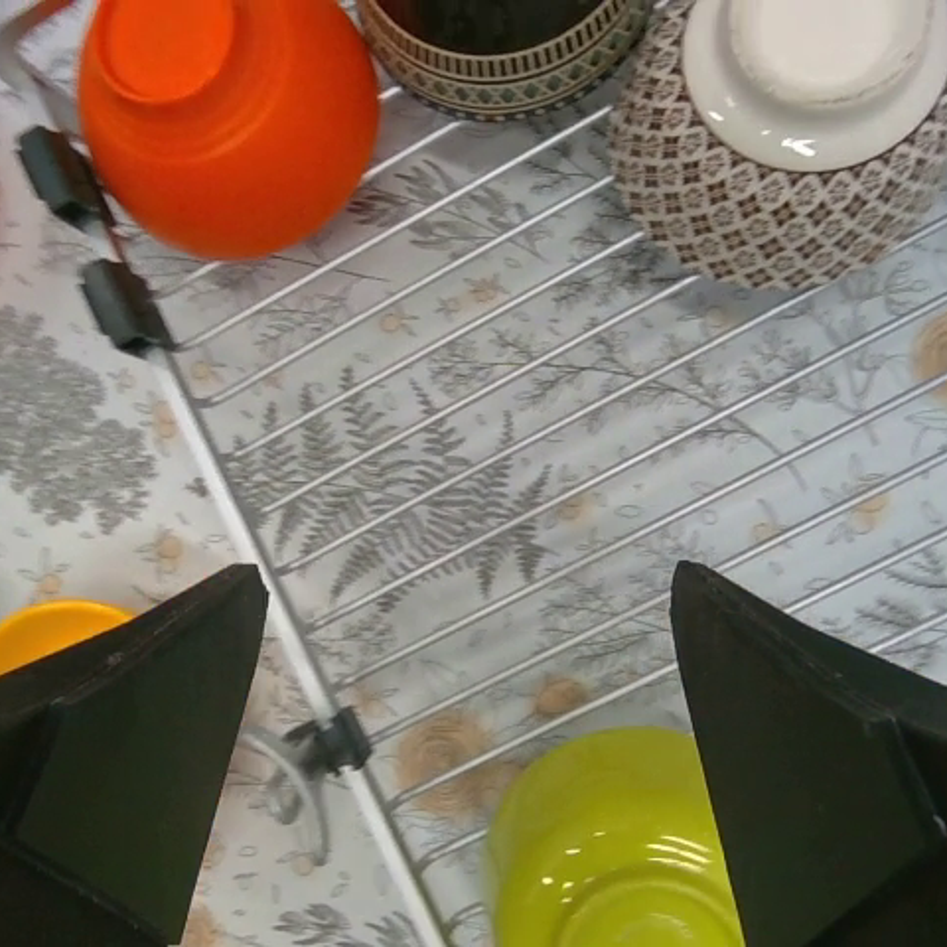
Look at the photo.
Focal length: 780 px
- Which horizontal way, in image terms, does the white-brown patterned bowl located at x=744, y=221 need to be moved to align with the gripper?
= left
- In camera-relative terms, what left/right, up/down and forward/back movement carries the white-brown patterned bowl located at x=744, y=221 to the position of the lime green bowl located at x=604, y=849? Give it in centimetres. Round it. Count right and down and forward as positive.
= (-5, 19, -1)
